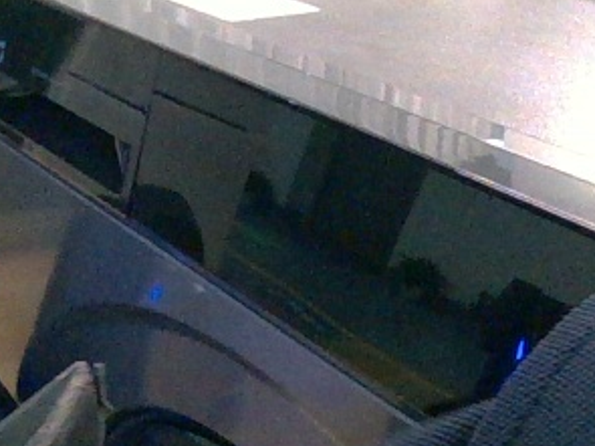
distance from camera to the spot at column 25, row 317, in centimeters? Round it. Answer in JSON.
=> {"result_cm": 54}
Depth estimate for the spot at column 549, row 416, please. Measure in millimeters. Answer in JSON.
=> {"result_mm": 82}
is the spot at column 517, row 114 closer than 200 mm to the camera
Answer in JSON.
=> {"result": false}
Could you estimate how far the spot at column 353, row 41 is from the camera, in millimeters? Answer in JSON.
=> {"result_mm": 434}
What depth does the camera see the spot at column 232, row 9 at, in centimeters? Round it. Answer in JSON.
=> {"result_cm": 48}
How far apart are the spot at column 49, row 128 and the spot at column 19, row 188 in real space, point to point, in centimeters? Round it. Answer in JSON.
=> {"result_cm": 5}
